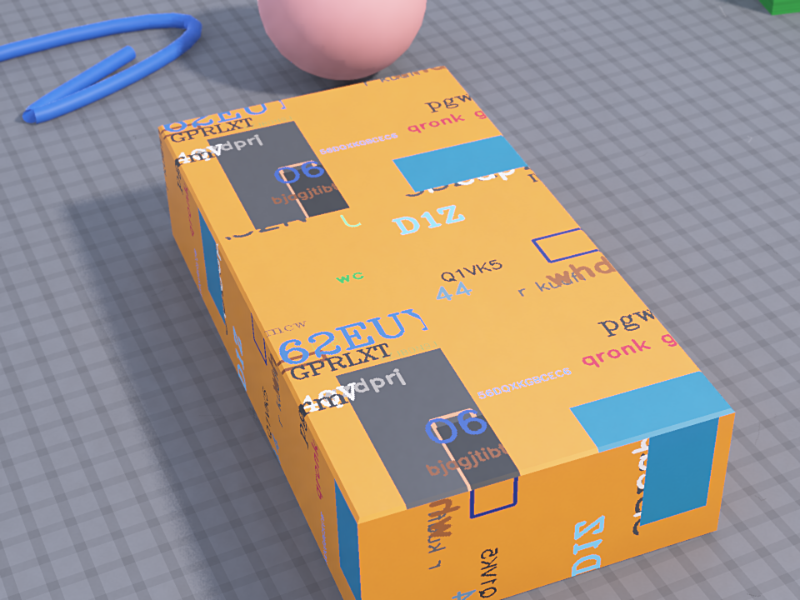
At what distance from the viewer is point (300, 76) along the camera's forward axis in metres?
0.524

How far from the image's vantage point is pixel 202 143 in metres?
0.419

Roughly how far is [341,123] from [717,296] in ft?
0.378

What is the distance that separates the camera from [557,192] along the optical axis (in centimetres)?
46.5

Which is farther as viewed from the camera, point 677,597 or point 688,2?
point 688,2

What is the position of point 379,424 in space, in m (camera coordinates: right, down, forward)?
(-0.004, 0.027, 0.328)

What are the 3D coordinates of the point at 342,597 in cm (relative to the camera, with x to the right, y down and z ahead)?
(-1.3, 6.6, 33.9)

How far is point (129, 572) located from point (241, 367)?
0.067 meters

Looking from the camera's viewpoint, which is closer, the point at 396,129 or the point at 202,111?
the point at 396,129

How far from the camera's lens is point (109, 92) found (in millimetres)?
514

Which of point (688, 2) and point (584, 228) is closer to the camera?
point (584, 228)

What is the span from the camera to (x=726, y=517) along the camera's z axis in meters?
0.357

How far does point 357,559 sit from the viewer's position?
31.5 cm

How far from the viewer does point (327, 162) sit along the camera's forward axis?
16.15 inches

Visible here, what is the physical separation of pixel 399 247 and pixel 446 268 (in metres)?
0.015

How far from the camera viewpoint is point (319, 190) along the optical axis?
0.399 meters

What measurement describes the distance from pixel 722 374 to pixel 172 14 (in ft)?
0.846

